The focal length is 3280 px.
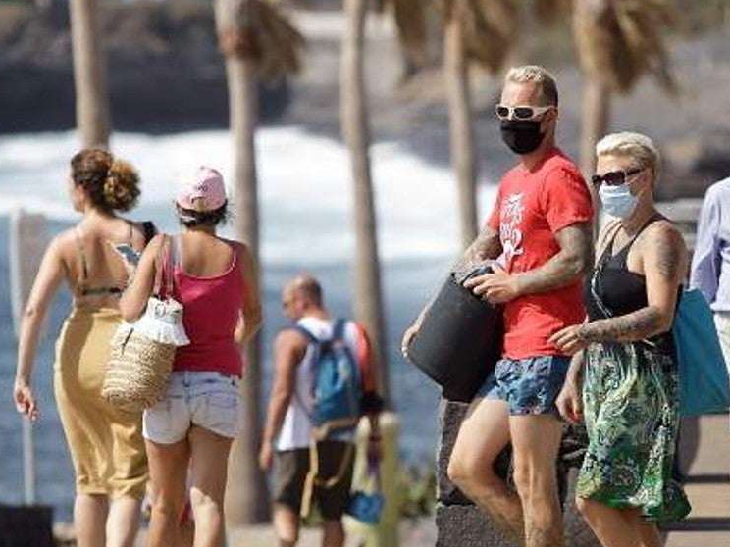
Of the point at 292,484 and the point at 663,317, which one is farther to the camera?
the point at 292,484

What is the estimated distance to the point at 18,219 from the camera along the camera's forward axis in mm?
24731

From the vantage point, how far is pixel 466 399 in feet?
35.9

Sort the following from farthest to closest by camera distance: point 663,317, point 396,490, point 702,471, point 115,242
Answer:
1. point 396,490
2. point 702,471
3. point 115,242
4. point 663,317

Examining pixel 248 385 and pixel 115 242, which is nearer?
pixel 115 242

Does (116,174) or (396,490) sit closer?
(116,174)

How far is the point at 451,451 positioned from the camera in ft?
37.2

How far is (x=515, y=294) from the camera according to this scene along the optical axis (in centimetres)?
1058

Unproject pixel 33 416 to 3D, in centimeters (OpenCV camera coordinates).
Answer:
(-126, 54, 1253)

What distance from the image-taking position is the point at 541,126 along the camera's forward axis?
35.0 ft

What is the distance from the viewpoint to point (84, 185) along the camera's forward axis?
1260 centimetres

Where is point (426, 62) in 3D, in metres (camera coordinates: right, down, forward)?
(0.81, -2.80, 43.39)

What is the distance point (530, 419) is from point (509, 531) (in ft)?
1.86

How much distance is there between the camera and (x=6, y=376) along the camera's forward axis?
67.3 metres

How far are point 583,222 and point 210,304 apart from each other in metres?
1.89

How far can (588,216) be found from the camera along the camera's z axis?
35.0 ft

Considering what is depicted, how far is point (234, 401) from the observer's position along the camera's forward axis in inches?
474

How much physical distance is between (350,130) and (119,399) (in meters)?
26.1

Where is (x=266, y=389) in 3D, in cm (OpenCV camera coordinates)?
(-165, 195, 5494)

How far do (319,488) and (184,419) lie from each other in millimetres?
5834

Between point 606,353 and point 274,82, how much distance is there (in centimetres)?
2646

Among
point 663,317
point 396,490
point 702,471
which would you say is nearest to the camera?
point 663,317

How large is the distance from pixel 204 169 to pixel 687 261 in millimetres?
2050
